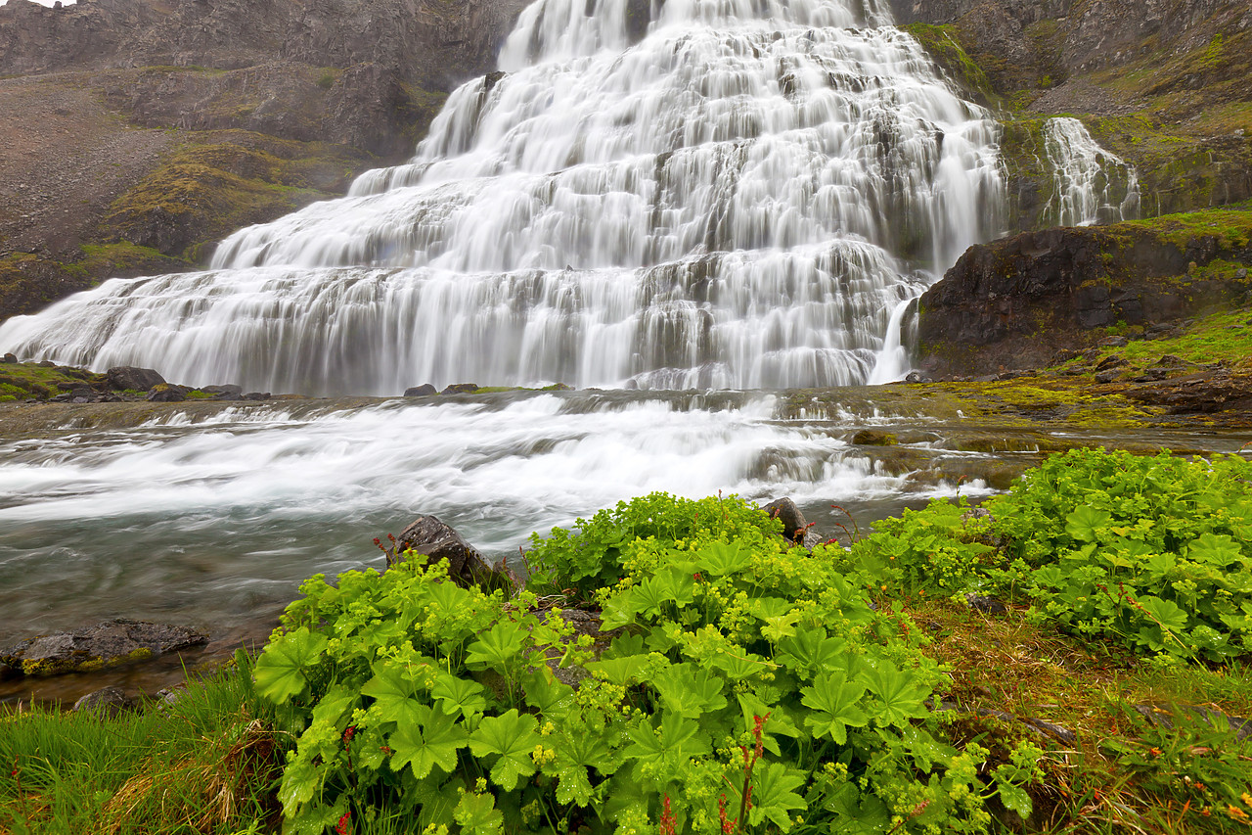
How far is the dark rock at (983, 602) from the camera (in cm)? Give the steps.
Endpoints: (966, 600), (1006, 607)
True span ≈ 21.6 cm
Span in pixels = √((1006 − 966)² + (607 − 600)²) = 41 px
Focal length ≈ 560 px
Distance from the camera = focal length × true span / span in pixels = 560 × 21.6 / 41 = 295.0 cm
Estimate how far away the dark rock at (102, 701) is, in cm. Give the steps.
Endpoints: (73, 710), (123, 692)
True span ≈ 30.2 cm
Span in pixels = √((123 − 73)² + (710 − 692)²) = 53 px
Distance from the camera = focal length × true span / span in pixels = 560 × 30.2 / 53 = 319.1 cm
